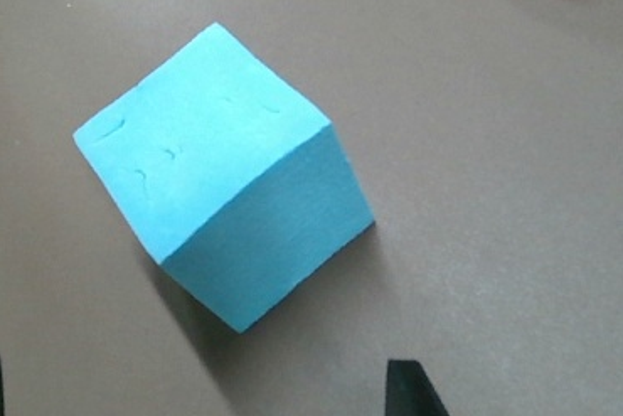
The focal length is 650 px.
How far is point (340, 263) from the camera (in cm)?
22.0
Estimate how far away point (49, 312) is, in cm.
24.9
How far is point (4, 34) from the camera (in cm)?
36.4
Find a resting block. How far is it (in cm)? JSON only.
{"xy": [226, 170], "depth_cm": 17.9}
